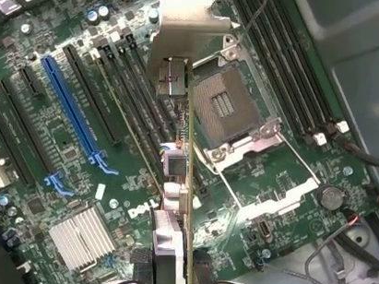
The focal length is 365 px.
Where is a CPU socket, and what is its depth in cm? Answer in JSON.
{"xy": [226, 105], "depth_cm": 30.7}
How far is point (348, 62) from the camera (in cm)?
27.7
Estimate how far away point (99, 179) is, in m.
0.312
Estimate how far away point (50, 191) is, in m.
0.313
